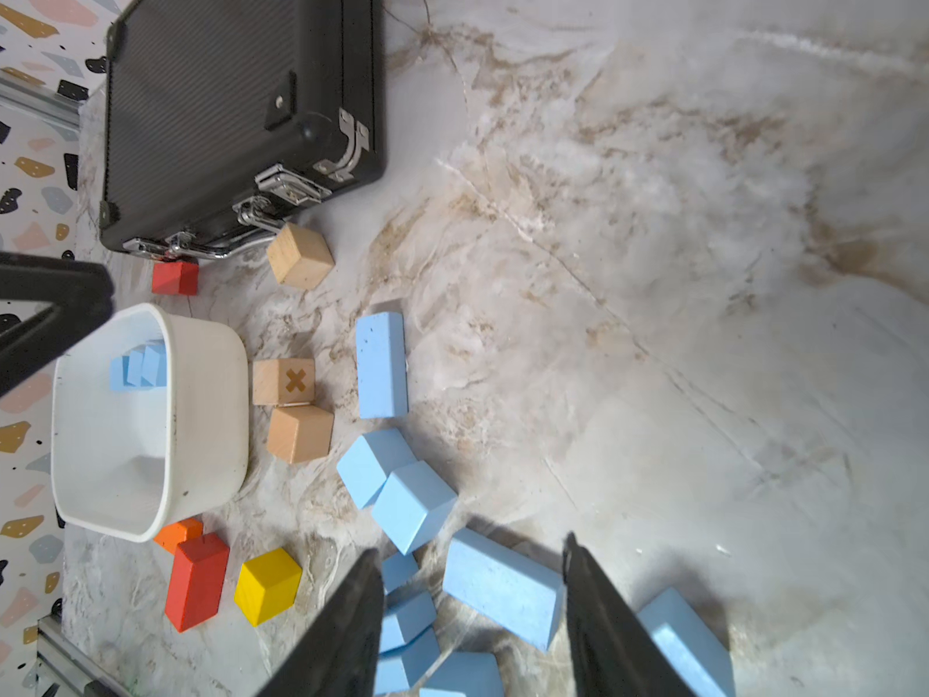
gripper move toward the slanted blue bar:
right 0.012 m, then down 0.099 m, then forward 0.061 m
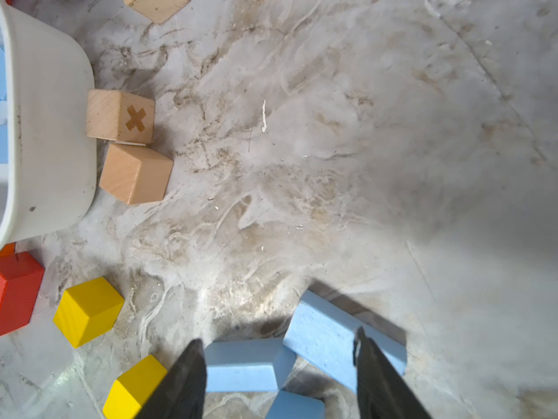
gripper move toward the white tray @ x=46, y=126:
left 0.150 m, then up 0.034 m, then forward 0.120 m
